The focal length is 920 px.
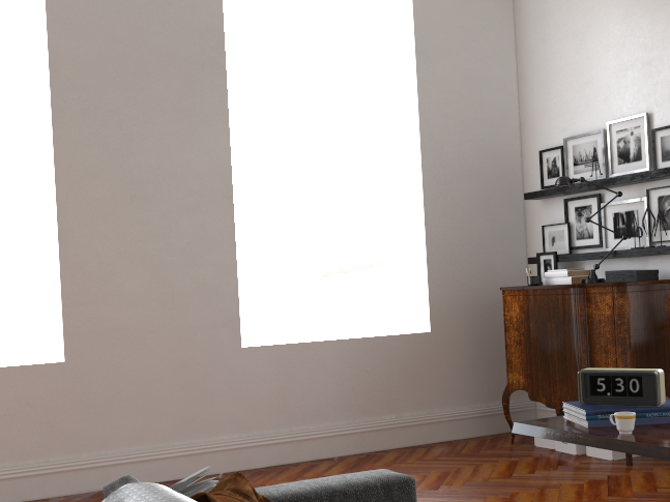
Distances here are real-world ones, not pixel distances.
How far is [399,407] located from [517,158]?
92.2 inches

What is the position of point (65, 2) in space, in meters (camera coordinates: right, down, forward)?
(-1.80, -1.66, 6.09)

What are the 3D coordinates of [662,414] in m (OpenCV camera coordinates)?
(1.11, 0.56, 3.19)

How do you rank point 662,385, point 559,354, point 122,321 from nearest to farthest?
1. point 662,385
2. point 122,321
3. point 559,354

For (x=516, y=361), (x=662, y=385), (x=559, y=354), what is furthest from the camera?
(x=516, y=361)

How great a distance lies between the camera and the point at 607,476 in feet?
19.1

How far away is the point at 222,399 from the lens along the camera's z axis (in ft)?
21.2

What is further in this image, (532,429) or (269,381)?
(269,381)

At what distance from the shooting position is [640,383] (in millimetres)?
3202

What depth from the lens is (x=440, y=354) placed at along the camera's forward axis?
7.38 m

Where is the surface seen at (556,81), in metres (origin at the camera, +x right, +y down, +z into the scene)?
(1.75, -1.34, 7.53)

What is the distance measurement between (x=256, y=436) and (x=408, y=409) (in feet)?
4.33

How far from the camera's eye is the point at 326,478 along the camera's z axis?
2984 mm

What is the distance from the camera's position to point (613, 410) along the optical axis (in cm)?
318

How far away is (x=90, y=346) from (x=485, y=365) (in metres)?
3.27

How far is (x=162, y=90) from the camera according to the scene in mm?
6377

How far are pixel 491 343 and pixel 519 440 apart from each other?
83 centimetres

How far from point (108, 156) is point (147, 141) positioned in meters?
0.30

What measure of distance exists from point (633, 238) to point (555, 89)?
144 centimetres

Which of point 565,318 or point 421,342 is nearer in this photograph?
point 565,318

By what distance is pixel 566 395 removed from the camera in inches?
256

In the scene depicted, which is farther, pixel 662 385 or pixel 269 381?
pixel 269 381

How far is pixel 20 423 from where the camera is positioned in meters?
5.76
